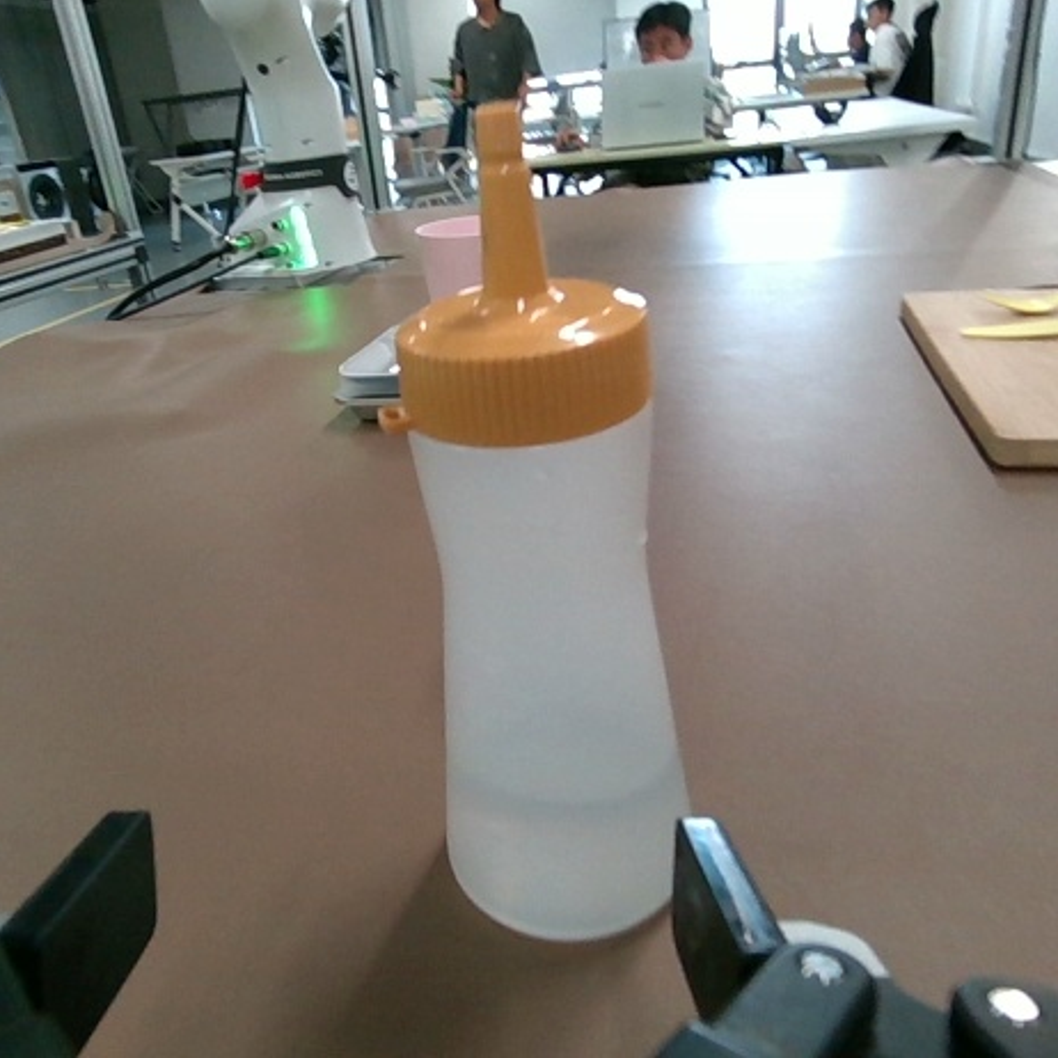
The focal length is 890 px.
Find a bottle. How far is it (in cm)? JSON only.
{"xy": [543, 626], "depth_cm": 18.7}
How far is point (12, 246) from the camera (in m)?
1.840
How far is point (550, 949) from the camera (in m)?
0.225
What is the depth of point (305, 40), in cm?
107.1
